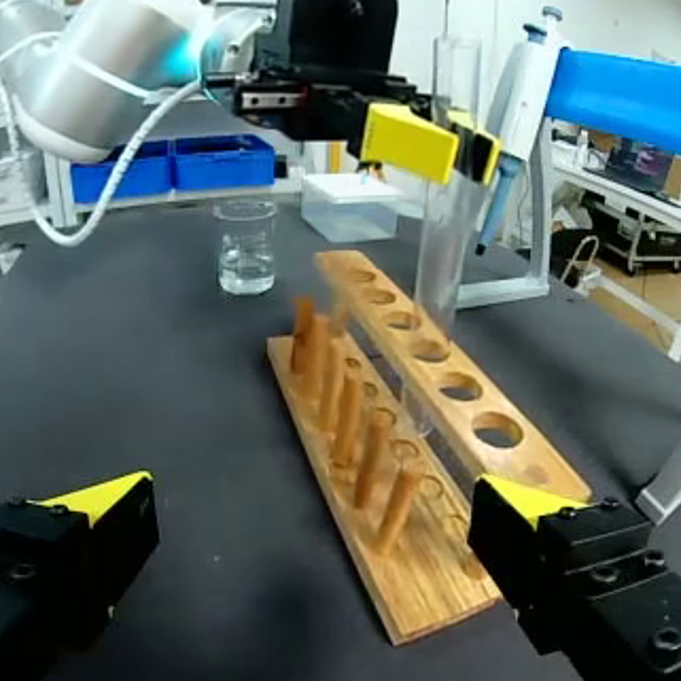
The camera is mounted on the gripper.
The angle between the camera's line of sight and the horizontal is 32 deg.
